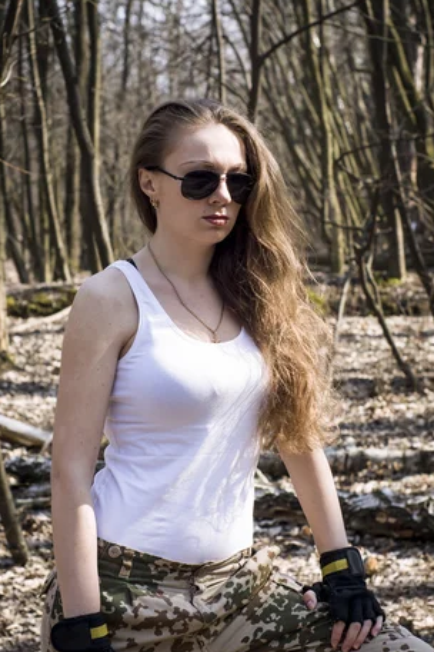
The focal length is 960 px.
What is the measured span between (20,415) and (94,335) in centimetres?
681

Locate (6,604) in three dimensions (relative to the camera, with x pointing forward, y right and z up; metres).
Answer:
(5.00, -1.10, -1.46)

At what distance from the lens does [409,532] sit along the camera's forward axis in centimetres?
553

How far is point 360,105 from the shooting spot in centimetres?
2339

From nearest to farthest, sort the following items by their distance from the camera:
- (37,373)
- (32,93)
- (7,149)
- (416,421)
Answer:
(416,421)
(37,373)
(32,93)
(7,149)

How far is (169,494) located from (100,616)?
32cm

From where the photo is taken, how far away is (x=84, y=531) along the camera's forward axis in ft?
7.18

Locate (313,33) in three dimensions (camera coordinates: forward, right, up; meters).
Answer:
(16.59, 1.64, 4.97)

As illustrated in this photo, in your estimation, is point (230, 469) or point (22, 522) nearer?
point (230, 469)

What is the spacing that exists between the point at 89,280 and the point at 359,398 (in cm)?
707

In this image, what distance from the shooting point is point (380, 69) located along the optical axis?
8814 mm

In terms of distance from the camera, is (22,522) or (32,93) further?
(32,93)

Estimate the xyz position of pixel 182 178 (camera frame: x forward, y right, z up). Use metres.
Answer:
(2.45, -0.09, 0.37)

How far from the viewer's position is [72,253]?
20.4 m

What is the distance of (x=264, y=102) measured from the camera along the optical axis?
75.6 feet

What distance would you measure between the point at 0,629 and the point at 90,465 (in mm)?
2797

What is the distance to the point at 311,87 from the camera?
15595mm

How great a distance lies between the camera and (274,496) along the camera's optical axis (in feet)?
20.1

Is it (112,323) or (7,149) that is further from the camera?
(7,149)

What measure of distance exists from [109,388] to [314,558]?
11.4 feet

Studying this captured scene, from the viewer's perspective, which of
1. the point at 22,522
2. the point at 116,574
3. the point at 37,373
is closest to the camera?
the point at 116,574

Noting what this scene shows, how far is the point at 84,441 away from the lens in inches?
87.8

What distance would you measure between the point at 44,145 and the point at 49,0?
9.50 metres
